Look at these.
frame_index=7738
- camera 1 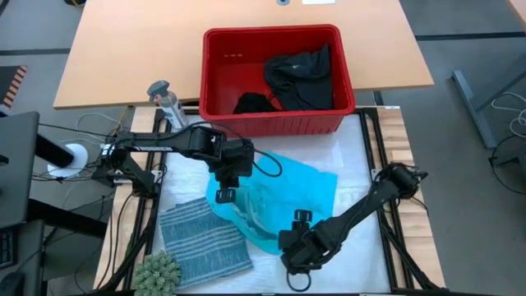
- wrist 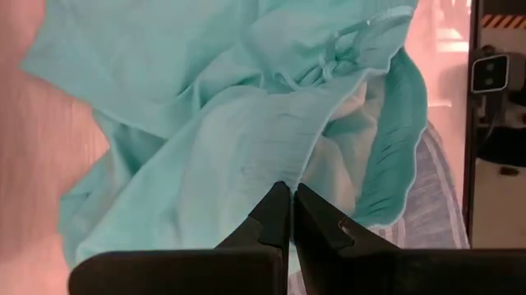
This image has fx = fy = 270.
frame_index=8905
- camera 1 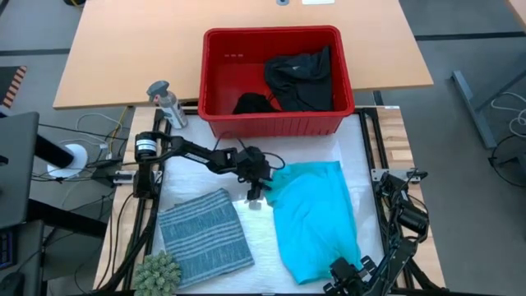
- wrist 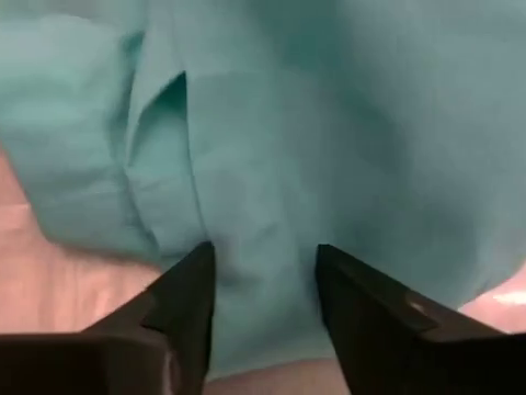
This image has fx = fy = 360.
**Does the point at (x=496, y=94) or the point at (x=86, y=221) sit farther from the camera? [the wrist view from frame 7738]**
the point at (x=496, y=94)

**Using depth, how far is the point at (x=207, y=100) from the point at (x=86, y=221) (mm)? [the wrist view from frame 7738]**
approximately 183 mm

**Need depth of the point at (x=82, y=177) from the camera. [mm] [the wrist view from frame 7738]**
approximately 286 mm

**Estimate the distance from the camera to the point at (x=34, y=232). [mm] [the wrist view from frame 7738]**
approximately 280 mm

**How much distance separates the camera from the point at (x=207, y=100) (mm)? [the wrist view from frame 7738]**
approximately 285 mm

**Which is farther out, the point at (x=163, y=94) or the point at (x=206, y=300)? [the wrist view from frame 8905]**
the point at (x=163, y=94)

